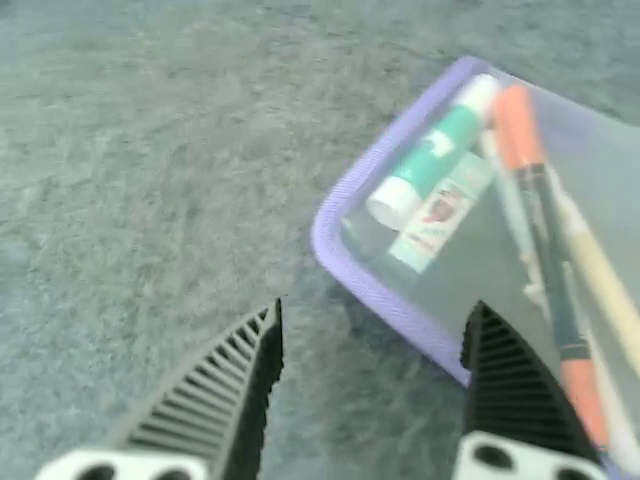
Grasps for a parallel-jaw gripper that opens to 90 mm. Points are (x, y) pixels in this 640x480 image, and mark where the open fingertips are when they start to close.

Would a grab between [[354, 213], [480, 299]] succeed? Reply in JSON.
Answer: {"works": false, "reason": "finger_hits_object"}

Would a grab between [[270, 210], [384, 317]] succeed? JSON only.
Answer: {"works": false, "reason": "finger_hits_object"}

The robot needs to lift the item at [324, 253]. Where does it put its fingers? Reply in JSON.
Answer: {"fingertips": [[362, 135], [501, 214]]}

